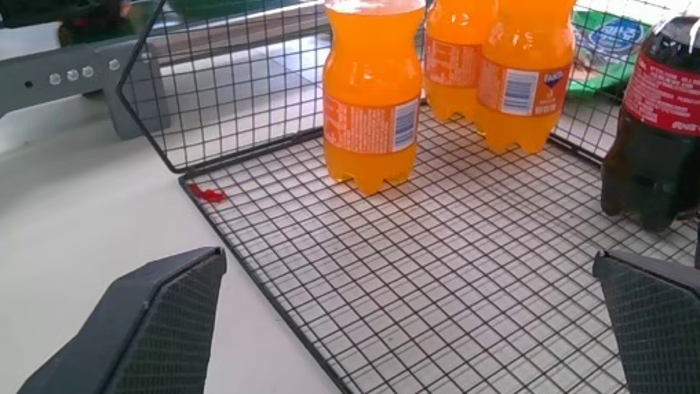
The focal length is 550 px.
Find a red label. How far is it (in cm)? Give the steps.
Location: (681, 101)
Edges: (684, 133), (695, 74)
Apparent span = sqrt((695 - 684)^2 + (133 - 74)^2) = 60 px
Physical span: about 3.0 cm
Depth = focal length * physical span / apparent span = 550 * 3.0 / 60 = 27.5 cm
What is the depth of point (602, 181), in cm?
33.6
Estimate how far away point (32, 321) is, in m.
0.29
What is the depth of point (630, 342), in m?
0.09
